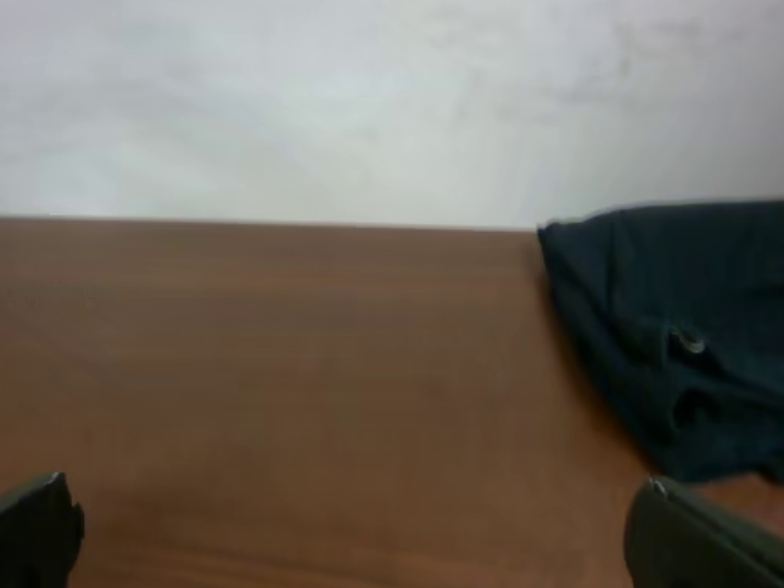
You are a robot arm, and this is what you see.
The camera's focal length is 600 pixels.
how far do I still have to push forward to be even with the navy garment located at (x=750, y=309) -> Roughly 11.1 in.
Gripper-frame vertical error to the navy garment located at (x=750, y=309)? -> Go 4.2 in down.
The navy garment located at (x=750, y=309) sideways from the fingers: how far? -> Looks like 10.4 in to the right.
